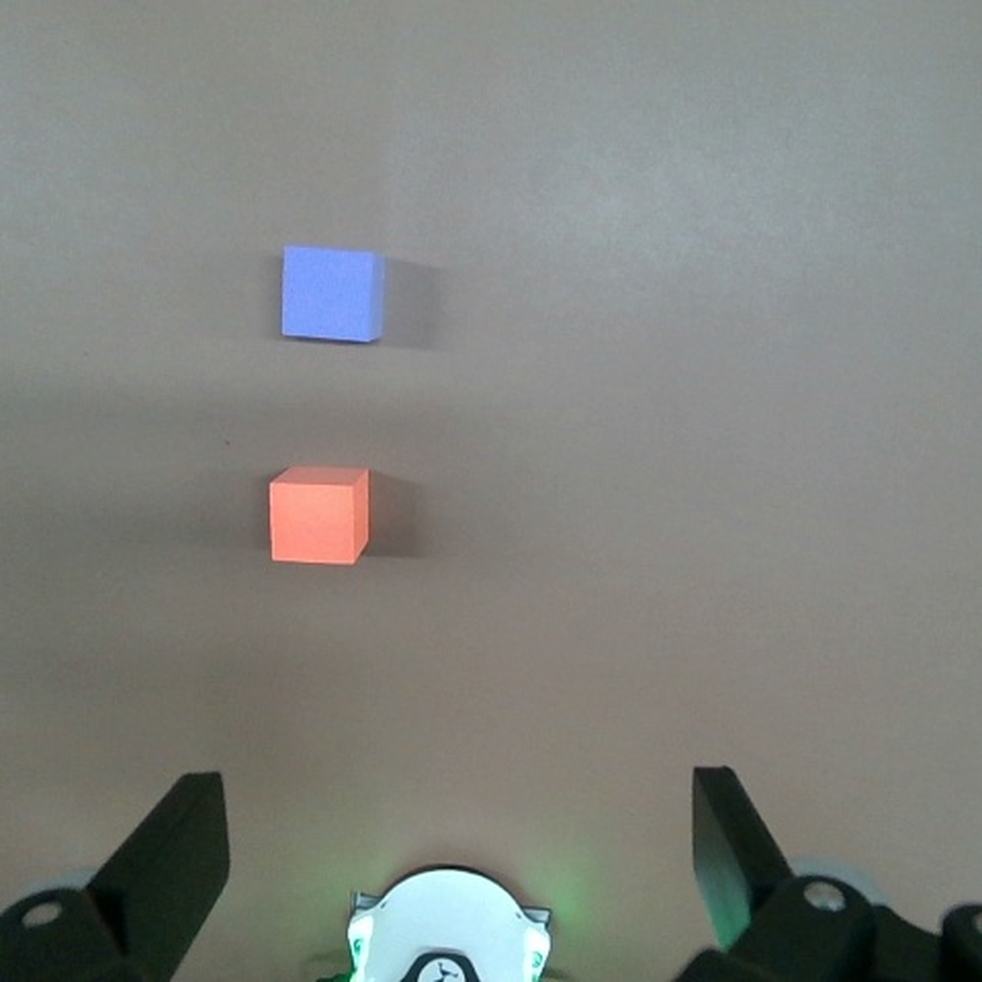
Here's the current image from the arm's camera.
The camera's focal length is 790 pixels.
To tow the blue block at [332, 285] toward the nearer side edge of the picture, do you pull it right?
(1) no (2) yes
1
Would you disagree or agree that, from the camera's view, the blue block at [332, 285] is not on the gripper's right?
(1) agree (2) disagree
1
